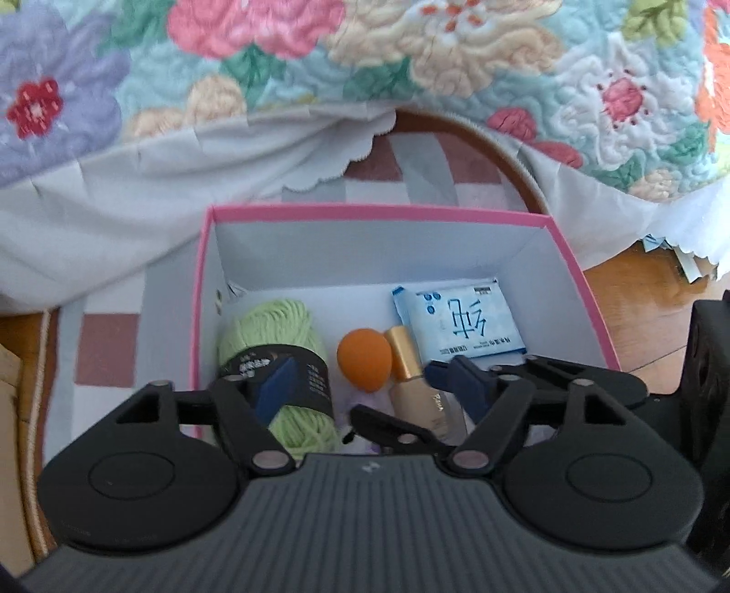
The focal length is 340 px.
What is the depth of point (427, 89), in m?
0.237
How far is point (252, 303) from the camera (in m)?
0.286
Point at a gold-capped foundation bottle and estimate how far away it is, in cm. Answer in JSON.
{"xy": [406, 360], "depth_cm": 26.6}
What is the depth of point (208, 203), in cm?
27.8
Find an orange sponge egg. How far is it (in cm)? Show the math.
Position in the image: (362, 360)
Opposite edges: (344, 336), (387, 379)
Size in the image = sqrt((387 - 344)^2 + (379 - 336)^2) = 61 px
Actual size: about 4.6 cm
Depth = focal length * actual size / size in the image = 340 * 4.6 / 61 = 25.6 cm
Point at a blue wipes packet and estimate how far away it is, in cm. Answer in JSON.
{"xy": [461, 327], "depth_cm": 29.9}
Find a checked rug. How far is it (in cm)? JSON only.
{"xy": [107, 351], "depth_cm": 22.9}
